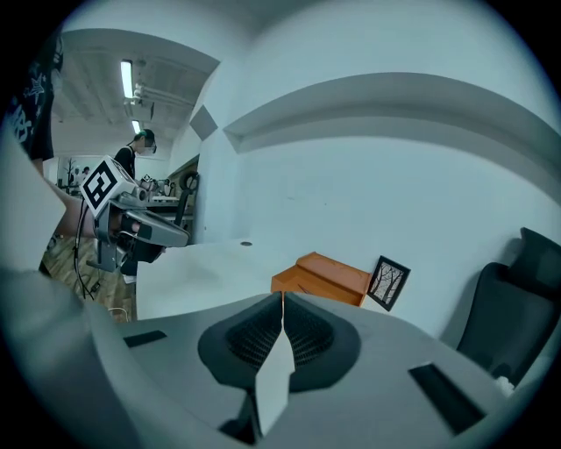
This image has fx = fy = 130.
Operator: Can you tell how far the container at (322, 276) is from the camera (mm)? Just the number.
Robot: 400
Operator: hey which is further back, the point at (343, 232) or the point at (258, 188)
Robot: point at (258, 188)
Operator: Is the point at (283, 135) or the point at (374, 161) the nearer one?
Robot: point at (374, 161)
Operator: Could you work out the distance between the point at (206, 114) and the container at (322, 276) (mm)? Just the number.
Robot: 1179
